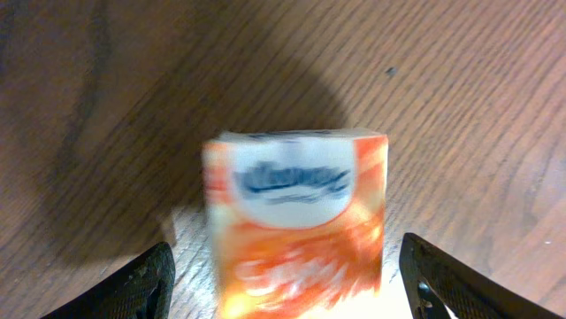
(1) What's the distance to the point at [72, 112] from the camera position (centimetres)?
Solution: 8.9
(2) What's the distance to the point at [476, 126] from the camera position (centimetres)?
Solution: 13.0
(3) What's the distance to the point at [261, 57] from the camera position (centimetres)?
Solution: 10.0
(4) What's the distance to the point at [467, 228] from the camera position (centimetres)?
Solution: 14.0
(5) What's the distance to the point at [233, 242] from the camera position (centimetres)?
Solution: 8.0
